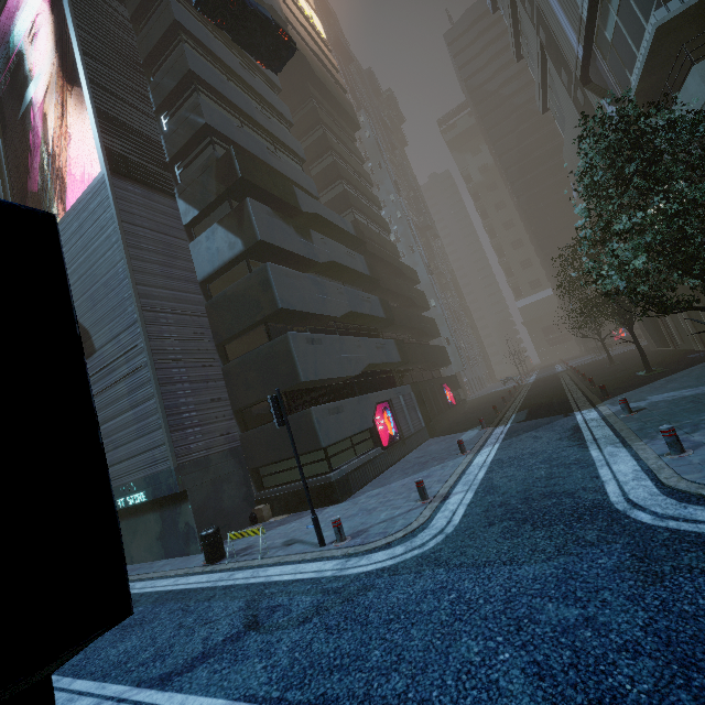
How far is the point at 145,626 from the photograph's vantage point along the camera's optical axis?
7.39m

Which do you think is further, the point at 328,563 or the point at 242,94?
the point at 242,94

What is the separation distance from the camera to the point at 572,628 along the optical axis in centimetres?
363

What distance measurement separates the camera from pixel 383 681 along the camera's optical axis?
3.77 m

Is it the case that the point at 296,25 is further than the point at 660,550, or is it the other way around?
the point at 296,25

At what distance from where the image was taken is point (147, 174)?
15.7 m

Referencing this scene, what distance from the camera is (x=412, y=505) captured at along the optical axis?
370 inches

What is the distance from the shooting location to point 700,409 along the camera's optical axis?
9.38m

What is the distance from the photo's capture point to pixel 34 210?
1305 millimetres

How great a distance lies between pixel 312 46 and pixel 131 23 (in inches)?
863

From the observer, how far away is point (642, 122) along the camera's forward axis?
28.9 ft

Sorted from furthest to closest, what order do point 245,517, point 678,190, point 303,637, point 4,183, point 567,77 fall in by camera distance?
point 567,77, point 4,183, point 245,517, point 678,190, point 303,637

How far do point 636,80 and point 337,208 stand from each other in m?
21.1

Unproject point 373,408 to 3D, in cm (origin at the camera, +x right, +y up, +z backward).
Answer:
(103, -268, -1695)

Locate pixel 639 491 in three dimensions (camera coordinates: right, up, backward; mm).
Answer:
(4938, -2398, -6066)

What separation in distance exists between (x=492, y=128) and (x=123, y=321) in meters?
78.1

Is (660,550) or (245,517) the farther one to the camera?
(245,517)

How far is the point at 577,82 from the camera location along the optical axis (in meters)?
21.5

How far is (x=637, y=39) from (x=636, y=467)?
18.9 metres

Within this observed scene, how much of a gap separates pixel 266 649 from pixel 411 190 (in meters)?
78.0

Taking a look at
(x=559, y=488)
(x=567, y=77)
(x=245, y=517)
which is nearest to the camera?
(x=559, y=488)

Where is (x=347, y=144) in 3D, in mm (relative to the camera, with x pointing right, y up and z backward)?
(-510, 21372, -36281)

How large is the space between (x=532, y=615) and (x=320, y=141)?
118ft
